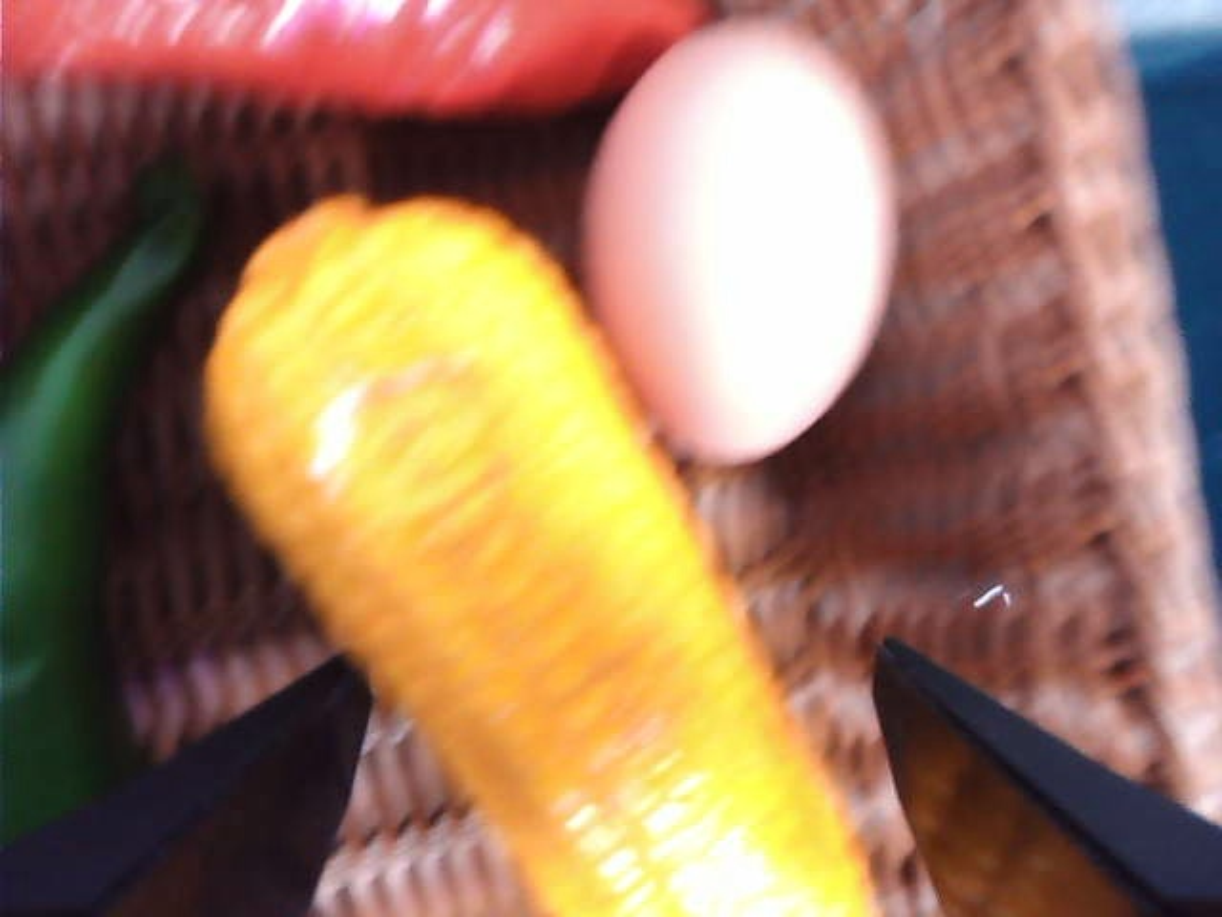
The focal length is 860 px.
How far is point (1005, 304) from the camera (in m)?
0.127
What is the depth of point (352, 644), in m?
0.107
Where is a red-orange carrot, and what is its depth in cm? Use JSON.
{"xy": [361, 48], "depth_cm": 11.6}
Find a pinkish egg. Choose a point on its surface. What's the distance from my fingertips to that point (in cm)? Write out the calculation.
Where the fingertips would meet: pixel (632, 668), depth ≈ 12.3 cm
Pinkish egg: pixel (741, 241), depth ≈ 11.9 cm
Forward = object depth − fingertip depth = 11.9 − 12.3 = -0.4 cm
Right of the fingertips ≈ 1.5 cm
Down from the fingertips ≈ -5.9 cm
Total distance = √(forward² + right² + down²) = √((-0.4)² + 1.5² + (-5.9)²) = 6.1 cm
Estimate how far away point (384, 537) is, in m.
0.099
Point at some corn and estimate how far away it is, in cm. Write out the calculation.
Position in the image: (514, 633)
Edge pixels: (379, 693), (689, 504)
Size in the image = √((689 − 379)² + (693 − 504)²) = 363 px
Physical size ≈ 4.6 cm
Distance from the camera = focal length × physical size ÷ size in the image = 860 × 4.6 ÷ 363 = 10.9 cm
